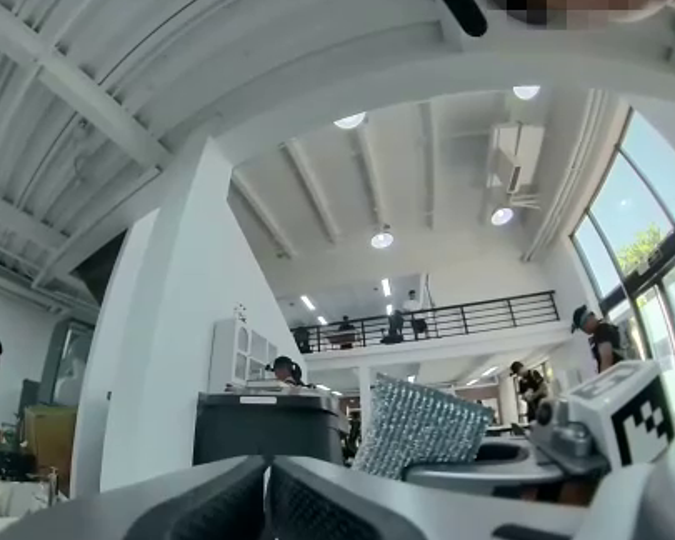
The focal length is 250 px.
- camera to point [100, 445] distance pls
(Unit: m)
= 0.79
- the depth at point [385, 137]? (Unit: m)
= 4.59
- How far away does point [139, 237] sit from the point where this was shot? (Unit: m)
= 1.59
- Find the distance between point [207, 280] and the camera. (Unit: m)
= 0.96
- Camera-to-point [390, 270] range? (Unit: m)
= 6.14
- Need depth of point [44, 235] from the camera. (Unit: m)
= 1.55
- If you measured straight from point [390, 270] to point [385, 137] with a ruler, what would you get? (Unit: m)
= 2.87
